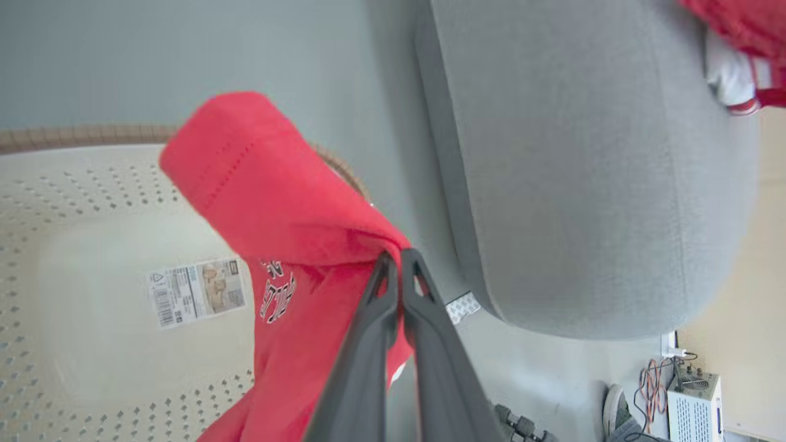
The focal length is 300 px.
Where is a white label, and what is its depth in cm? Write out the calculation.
Position in the image: (196, 291)
Edge pixels: (190, 265), (203, 319)
Size in pixels = √((203 - 190)² + (319 - 265)²) = 56 px
True size ≈ 5.8 cm
Depth = focal length · true size / size in pixels = 300 · 5.8 / 56 = 31.1 cm
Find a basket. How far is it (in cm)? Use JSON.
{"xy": [73, 203], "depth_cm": 22.5}
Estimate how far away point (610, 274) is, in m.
0.305
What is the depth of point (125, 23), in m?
0.288
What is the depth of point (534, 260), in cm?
35.6
